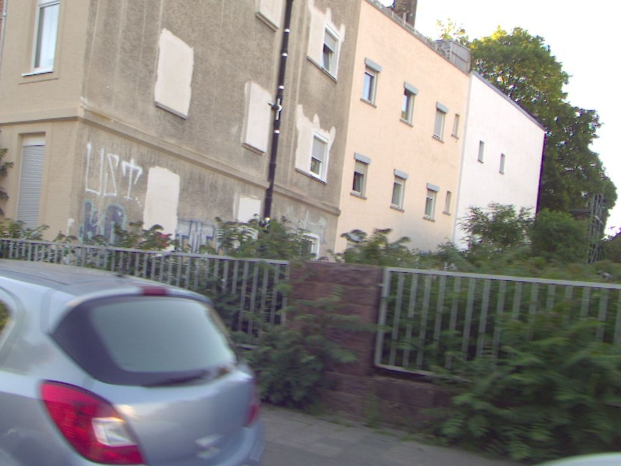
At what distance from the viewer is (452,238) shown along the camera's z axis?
32.3 metres

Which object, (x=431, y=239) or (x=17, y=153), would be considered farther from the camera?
(x=431, y=239)

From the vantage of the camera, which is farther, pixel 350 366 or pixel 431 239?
pixel 431 239

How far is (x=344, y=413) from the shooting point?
6737 millimetres

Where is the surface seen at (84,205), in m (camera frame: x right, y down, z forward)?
(-4.80, -0.58, 12.66)

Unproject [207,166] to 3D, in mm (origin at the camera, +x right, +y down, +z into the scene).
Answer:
(-2770, -1699, 16402)

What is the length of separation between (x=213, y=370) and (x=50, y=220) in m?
10.8

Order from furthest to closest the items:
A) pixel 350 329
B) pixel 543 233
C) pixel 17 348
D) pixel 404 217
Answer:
pixel 404 217 > pixel 543 233 > pixel 350 329 > pixel 17 348

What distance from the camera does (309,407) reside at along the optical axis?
682 cm

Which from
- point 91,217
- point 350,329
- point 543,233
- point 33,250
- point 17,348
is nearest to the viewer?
point 17,348

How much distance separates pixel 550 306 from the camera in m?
6.99

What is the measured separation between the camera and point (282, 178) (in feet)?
66.9

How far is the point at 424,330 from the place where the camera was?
681cm

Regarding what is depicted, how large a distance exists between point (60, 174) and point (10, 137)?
78.5 inches

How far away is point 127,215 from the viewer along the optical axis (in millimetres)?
13848

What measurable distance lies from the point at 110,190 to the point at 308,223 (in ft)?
32.4

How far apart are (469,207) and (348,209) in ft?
34.9

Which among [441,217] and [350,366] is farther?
[441,217]

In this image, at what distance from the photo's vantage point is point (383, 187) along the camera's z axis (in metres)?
27.1

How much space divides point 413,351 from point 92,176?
869 cm

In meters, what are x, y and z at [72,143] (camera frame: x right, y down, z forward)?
(-4.94, -1.80, 12.40)

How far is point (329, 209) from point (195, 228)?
8186 mm

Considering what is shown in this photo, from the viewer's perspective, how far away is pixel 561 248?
82.3 feet
